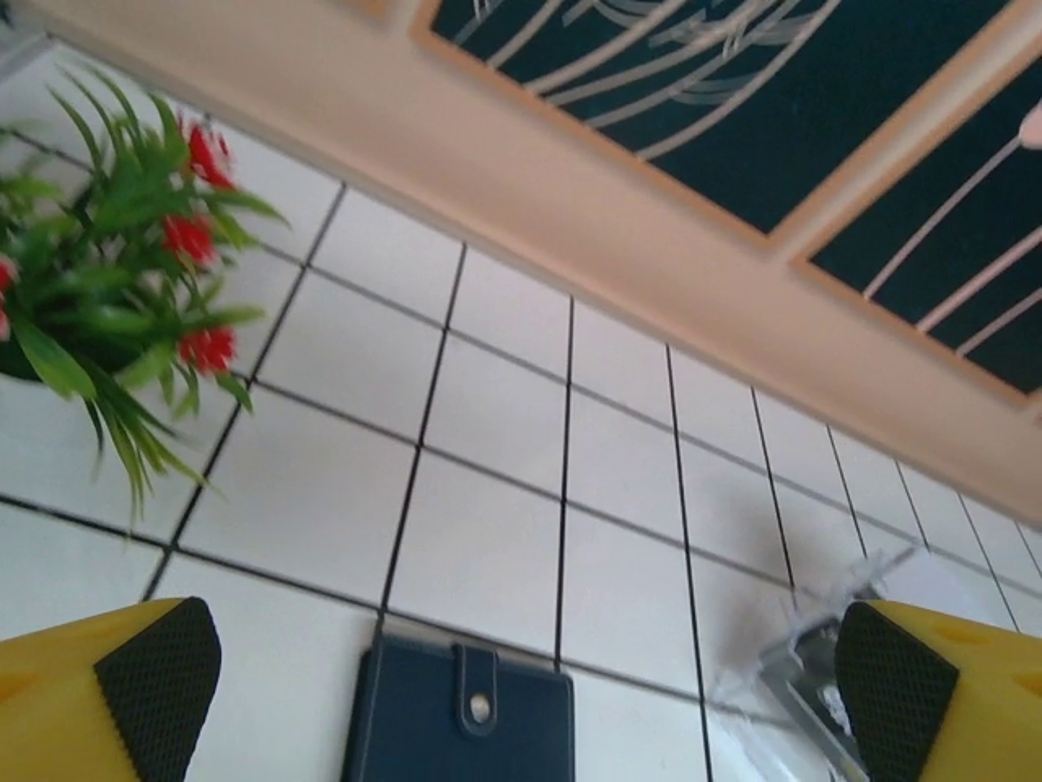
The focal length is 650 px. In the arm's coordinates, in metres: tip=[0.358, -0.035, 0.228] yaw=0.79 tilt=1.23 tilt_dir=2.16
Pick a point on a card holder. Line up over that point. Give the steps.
Card holder: at (461, 716)
Going straight down, the gripper lands: below the image
Error right in the image ≈ 0.082 m
Error up in the image ≈ 0.045 m
Image right, in the arm's axes = (cos(yaw), sin(yaw)) = (cos(0.79), sin(0.79)) = (0.704, 0.710)
Image up, in the arm's axes = (-sin(yaw), cos(yaw)) = (-0.710, 0.704)
Move = error right × image right + error up × image up = 0.082 × (0.704, 0.710) + 0.045 × (-0.710, 0.704) = (0.026, 0.090) m
Goal = tip + move = (0.358, -0.035) + (0.026, 0.090) = (0.384, 0.055) m
Distance to move = √(0.026² + 0.090²) = 0.094 m
Already lined up (within 0.02 m)? 0.094 ≥ 0.02, so no
